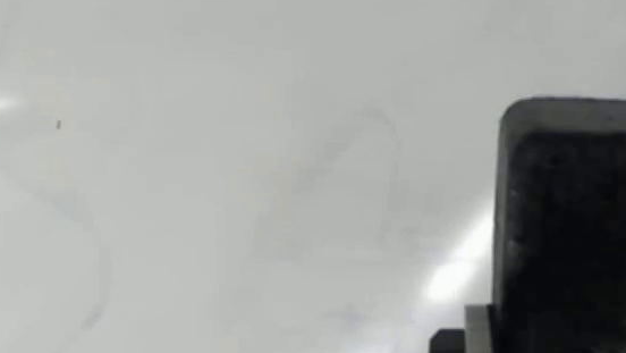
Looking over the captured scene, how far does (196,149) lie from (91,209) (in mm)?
56

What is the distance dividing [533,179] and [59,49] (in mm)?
228

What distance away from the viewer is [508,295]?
140 millimetres

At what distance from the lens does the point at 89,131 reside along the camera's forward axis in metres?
0.32

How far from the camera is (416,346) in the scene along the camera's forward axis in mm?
281

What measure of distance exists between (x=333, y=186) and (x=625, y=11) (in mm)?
115

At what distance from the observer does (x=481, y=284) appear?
265mm

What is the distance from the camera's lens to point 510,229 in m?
0.14

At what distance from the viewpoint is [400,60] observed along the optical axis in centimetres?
26.1

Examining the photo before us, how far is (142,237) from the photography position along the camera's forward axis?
32.1 centimetres

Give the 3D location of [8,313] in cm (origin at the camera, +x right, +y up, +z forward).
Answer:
(-12.7, -6.0, 35.8)

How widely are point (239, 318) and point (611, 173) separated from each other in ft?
0.68

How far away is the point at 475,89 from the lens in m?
0.25

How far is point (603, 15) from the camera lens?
0.23 metres

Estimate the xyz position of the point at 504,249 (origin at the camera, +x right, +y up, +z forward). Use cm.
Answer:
(3.5, -1.3, 13.9)

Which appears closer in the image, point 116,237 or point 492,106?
point 492,106

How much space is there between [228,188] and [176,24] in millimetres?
60

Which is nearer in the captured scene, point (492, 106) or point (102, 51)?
point (492, 106)

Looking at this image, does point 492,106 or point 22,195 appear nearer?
point 492,106

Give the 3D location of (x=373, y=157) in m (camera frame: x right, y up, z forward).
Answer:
(0.021, 0.007, 0.273)

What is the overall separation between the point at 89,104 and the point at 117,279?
0.228ft
